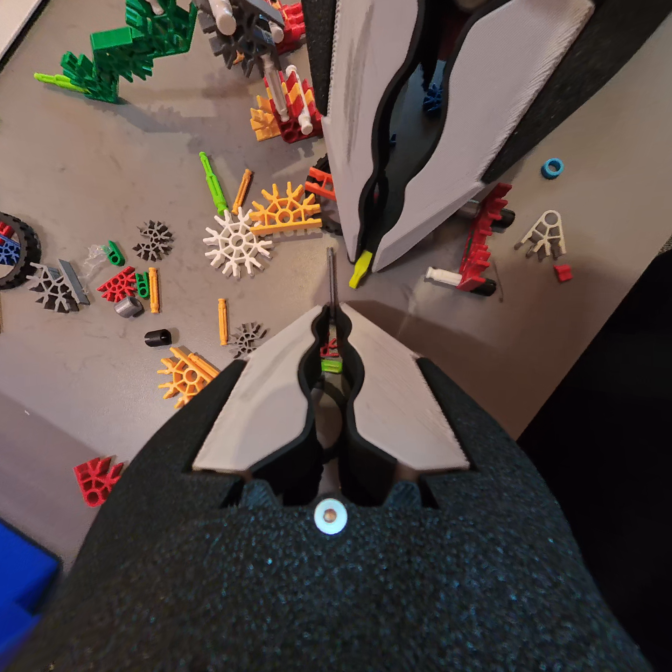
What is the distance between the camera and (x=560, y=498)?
0.127m

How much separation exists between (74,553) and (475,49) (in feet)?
0.906

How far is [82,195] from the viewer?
0.164 m

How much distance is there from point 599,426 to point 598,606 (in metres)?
0.114

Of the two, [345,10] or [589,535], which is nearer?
[345,10]

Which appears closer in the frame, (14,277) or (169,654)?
(169,654)

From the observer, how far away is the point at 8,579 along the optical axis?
5.25 inches

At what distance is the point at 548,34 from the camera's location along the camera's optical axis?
6.9cm

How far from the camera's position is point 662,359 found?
0.123 m

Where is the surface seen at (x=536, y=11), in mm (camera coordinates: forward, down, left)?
(68, -78, -48)

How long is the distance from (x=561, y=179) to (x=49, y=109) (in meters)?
0.297

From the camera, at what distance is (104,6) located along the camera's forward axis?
0.170 m

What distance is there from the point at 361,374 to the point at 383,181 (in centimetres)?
11.4

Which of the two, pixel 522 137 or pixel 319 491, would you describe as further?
pixel 319 491

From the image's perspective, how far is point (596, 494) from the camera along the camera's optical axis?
0.117 meters

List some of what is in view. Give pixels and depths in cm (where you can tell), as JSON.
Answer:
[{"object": "green construction", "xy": [120, 50], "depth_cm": 12.9}, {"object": "grey table", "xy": [109, 174], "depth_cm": 16.4}, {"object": "white snowflake connector", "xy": [236, 243], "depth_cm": 15.8}, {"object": "yellow half-round connector", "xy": [287, 214], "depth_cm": 14.8}, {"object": "thin grey rod", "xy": [331, 271], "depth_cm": 15.3}, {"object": "red connector", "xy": [329, 348]}]

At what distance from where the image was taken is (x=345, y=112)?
0.098 meters

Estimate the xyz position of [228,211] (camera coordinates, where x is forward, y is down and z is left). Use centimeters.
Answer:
(15.6, -6.9, 5.9)
